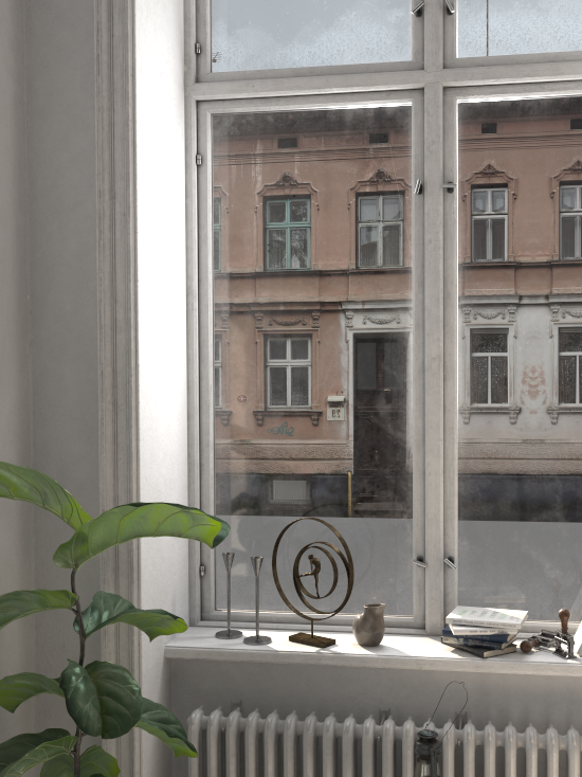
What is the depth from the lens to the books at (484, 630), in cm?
310.3
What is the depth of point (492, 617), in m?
3.11
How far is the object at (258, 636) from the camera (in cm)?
320.4
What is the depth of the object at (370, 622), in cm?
316.1
